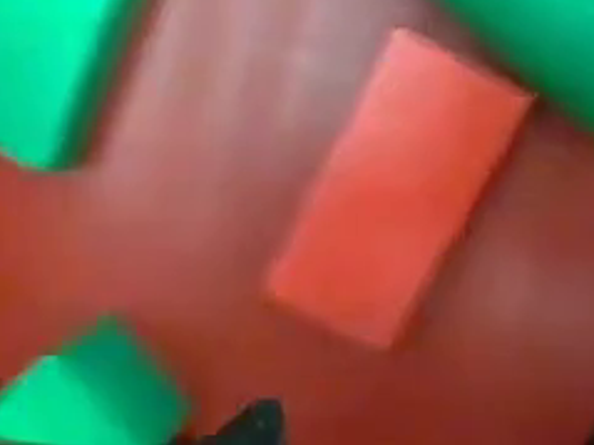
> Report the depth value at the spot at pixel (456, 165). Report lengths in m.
0.158 m
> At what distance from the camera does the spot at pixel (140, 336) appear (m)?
0.198 m
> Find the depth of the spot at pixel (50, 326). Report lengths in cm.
20.2 cm
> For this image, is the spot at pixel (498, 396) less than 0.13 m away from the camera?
no
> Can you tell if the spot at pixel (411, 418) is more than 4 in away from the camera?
yes
